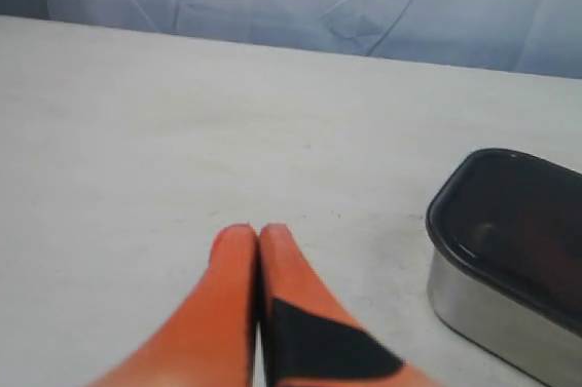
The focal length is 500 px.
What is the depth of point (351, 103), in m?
0.581
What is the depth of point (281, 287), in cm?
8.7
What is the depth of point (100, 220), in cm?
38.3
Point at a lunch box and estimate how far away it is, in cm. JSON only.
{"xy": [484, 312], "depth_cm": 29.5}
